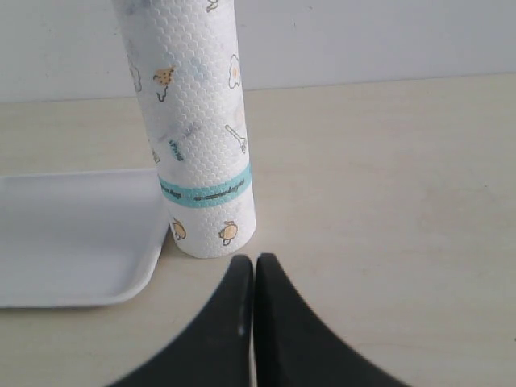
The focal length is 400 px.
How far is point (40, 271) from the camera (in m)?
0.37
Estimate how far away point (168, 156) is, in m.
0.31
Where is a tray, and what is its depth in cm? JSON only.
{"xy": [83, 234], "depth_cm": 40.6}
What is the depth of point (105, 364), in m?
0.29
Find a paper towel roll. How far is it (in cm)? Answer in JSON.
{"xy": [180, 42], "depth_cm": 25.7}
